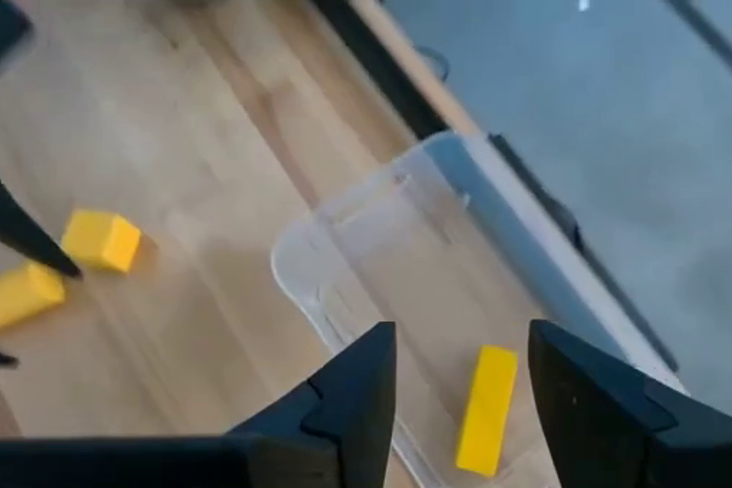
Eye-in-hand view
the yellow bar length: 7.7 cm
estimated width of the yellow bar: 2.6 cm
